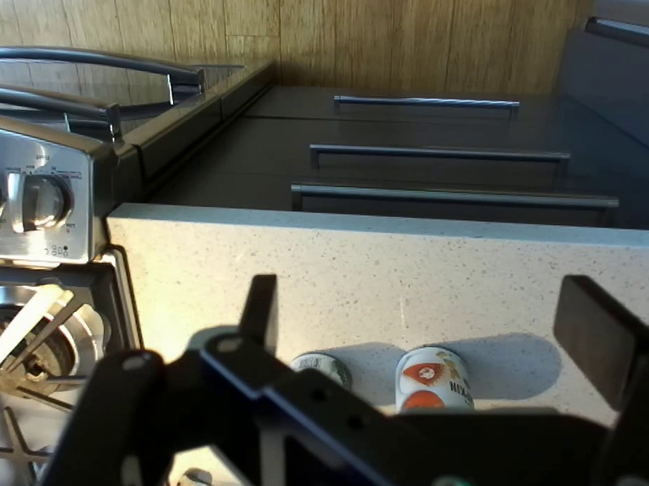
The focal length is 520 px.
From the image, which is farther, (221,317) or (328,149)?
(328,149)

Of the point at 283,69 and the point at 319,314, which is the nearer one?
the point at 319,314

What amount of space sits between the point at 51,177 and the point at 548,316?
0.483m

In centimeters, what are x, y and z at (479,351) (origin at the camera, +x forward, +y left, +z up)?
(52.1, -15.4, -10.9)

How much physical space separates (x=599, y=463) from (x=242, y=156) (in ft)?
2.225

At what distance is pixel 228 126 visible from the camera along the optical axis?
0.877 m

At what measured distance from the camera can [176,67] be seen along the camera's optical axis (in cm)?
86.3

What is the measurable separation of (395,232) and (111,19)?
1119 millimetres

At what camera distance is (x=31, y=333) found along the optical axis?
0.565 metres

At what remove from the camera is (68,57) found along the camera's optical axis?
0.874 metres

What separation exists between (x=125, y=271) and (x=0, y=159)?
0.153 m

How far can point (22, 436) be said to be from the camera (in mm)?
607

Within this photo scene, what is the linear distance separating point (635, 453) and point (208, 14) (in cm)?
133.0

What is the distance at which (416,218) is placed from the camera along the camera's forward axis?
510 mm

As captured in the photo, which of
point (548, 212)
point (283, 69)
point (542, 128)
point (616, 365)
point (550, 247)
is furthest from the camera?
point (283, 69)

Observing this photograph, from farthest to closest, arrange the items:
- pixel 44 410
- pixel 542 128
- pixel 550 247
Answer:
pixel 542 128 > pixel 44 410 > pixel 550 247

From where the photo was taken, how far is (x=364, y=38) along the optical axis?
122.1 centimetres

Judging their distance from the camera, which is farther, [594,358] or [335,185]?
[335,185]

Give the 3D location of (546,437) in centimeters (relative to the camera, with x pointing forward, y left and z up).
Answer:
(9.1, -3.9, -3.4)

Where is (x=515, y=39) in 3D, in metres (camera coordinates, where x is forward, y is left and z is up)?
(1.188, -0.436, 0.465)

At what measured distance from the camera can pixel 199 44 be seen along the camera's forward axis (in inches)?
49.83

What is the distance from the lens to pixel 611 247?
1.496 feet
